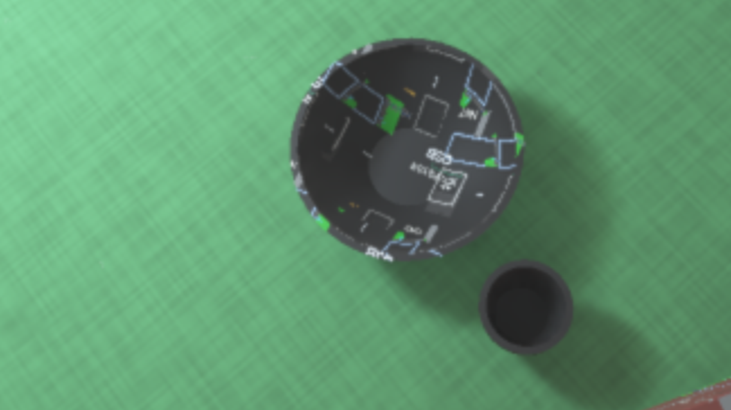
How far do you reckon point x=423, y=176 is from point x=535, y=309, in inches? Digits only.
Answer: 4
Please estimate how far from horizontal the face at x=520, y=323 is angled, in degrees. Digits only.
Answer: 0
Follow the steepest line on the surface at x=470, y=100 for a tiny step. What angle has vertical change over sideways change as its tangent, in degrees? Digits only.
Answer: 49
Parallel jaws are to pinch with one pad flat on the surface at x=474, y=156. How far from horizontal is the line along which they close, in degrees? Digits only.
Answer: 47
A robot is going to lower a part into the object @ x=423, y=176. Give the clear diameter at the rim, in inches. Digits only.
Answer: 5
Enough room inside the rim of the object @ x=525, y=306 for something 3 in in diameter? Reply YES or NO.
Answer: NO
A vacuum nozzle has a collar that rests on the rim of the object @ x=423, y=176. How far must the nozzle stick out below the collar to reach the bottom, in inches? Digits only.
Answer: 2
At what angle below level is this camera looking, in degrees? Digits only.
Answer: 75
